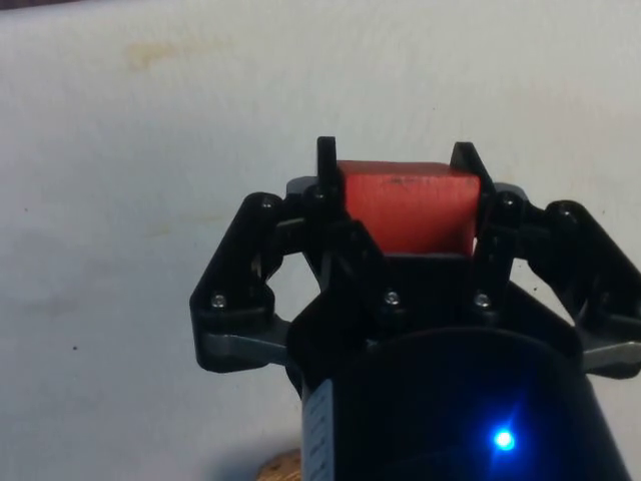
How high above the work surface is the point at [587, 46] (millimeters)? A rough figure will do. 0
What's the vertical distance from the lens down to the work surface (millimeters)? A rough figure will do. 443
